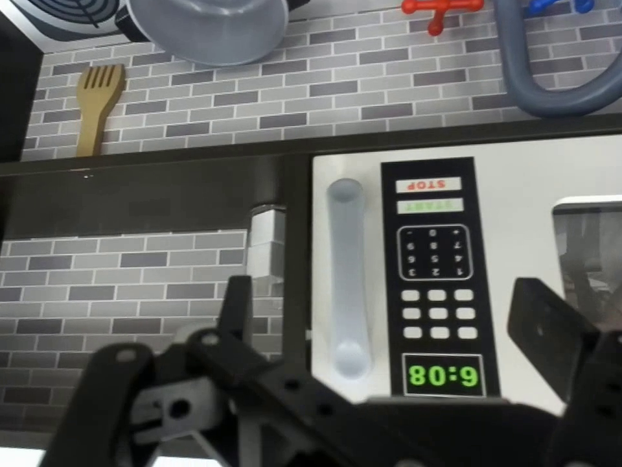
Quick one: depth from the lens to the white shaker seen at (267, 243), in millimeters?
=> roughly 330 mm
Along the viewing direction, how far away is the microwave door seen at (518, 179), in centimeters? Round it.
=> roughly 24 cm
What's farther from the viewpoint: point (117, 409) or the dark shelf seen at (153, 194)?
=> the dark shelf seen at (153, 194)
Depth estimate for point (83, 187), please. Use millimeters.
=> roughly 312 mm
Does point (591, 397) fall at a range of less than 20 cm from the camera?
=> yes
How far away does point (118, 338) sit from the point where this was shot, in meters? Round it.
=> roughly 0.38 m
